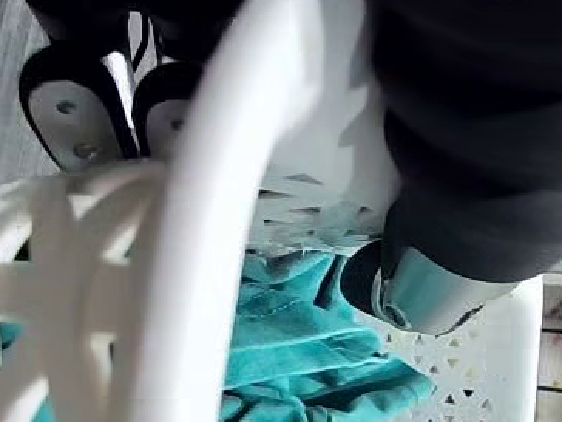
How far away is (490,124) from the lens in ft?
0.203

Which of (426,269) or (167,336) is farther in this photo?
(426,269)

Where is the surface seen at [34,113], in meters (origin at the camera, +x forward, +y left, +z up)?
(0.103, 0.052, 0.020)

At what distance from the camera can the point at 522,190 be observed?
0.068 meters

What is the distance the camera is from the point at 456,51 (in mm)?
61

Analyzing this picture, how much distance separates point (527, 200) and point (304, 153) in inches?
1.36

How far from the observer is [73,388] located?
63 mm

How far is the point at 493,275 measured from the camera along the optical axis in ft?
0.268

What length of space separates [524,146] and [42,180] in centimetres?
7.5

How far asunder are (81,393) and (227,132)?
40 millimetres

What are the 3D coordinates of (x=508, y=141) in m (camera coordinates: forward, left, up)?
(0.062, -0.031, 0.009)

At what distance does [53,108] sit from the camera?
0.099 m

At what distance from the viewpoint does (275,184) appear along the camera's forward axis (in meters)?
0.080

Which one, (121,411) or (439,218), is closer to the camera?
(121,411)

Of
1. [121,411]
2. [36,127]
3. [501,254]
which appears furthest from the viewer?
[36,127]

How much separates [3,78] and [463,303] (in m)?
0.794

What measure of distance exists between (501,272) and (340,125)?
0.039 metres

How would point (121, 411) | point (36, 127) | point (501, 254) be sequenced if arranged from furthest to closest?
point (36, 127) > point (501, 254) > point (121, 411)

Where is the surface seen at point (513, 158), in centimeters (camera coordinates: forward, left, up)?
(6.4, -3.2, 0.7)

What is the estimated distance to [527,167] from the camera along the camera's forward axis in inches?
2.53

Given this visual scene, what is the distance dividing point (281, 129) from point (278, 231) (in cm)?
3.8

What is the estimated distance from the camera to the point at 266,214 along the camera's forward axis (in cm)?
9.0

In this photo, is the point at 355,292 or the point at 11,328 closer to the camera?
the point at 11,328
